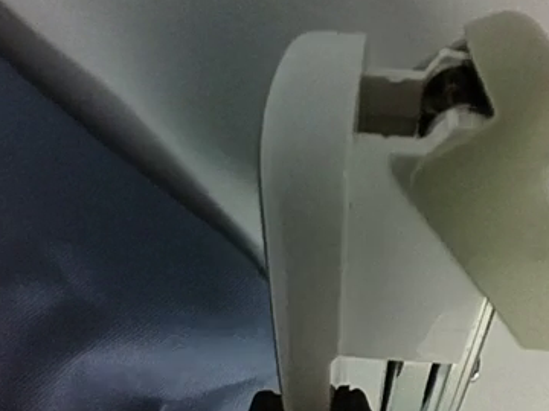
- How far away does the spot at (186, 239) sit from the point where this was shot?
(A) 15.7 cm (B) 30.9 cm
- (A) 15.7 cm
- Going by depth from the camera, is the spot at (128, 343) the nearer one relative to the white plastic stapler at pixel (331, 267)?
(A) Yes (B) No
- (B) No
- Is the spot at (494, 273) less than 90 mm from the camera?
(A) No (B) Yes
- (B) Yes
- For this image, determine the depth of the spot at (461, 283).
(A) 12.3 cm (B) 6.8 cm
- (B) 6.8 cm
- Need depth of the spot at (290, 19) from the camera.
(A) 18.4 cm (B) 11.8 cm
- (B) 11.8 cm
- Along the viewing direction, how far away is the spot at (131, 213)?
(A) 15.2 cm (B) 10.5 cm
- (A) 15.2 cm
